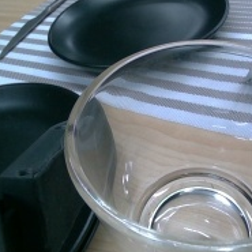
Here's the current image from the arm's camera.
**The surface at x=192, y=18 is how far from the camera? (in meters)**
Maybe 0.345 m.

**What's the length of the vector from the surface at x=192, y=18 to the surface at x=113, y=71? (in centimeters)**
roughly 28.5 cm

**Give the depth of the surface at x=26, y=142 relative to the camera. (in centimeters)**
25.4 cm or so.

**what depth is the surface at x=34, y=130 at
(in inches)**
Close to 10.2 in.

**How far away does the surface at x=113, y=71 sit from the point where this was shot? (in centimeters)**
Its depth is about 9.7 cm.

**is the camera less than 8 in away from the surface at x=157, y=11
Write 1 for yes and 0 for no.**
0

